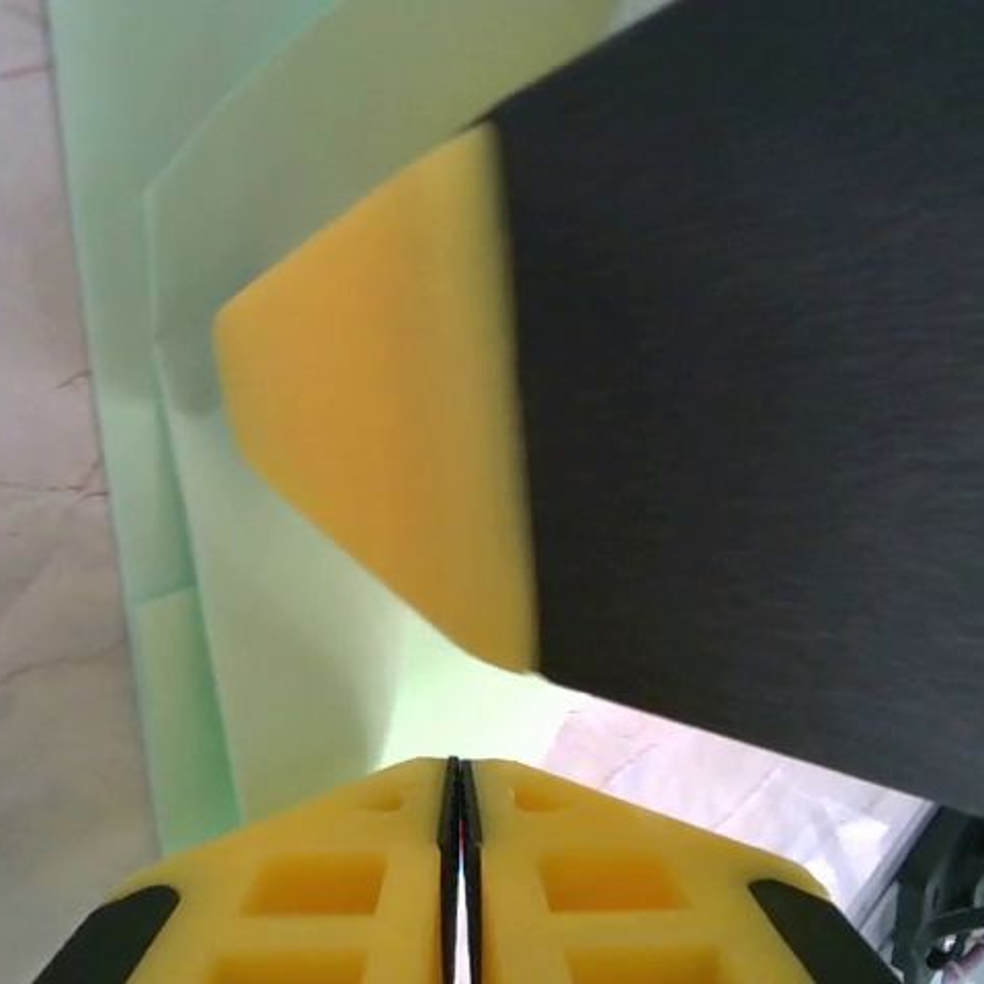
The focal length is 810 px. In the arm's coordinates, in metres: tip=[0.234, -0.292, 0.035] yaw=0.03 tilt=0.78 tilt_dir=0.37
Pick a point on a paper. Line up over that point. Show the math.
Paper: pixel (322, 677)
Spot straight below the gripper: (356, 735)
Error right in the image ≈ -0.006 m
Error up in the image ≈ 0.010 m
Image right, in the arm's axes = (cos(yaw), sin(yaw)) = (cos(0.03), sin(0.03)) = (1.000, 0.030)
Image up, in the arm's axes = (-sin(yaw), cos(yaw)) = (-0.030, 1.000)
Move = error right × image right + error up × image up = -0.006 × (1.000, 0.030) + 0.010 × (-0.030, 1.000) = (-0.006, 0.010) m
Goal = tip + move = (0.234, -0.292) + (-0.006, 0.010) = (0.228, -0.282) m
Length of the move = √((-0.006)² + 0.010²) = 0.012 m
Lined up to begin with (within 0.02 m)? 0.012 < 0.02, so yes
